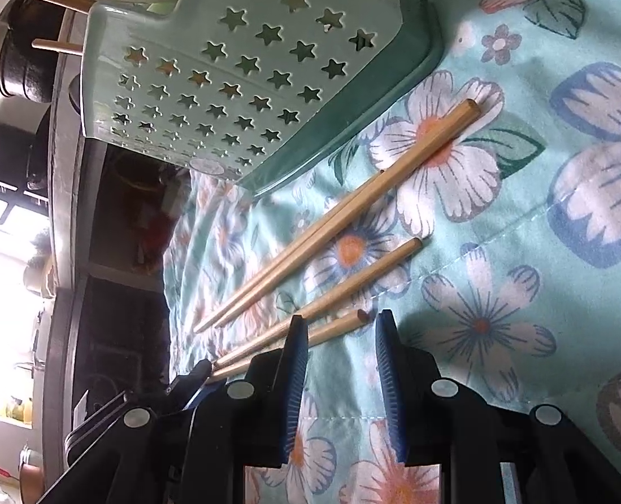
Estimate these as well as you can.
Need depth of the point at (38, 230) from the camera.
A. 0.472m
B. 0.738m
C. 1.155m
C
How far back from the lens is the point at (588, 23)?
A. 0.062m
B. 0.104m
A
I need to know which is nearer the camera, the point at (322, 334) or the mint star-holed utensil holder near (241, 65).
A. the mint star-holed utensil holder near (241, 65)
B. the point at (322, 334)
A
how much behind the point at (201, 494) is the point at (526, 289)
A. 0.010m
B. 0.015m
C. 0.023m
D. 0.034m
D
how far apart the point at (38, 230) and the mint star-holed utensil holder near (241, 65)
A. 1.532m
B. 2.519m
A
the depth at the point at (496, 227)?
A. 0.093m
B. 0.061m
A
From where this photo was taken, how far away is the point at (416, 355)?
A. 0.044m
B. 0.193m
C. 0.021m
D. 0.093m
D
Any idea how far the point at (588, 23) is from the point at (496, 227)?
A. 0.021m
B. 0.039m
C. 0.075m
C
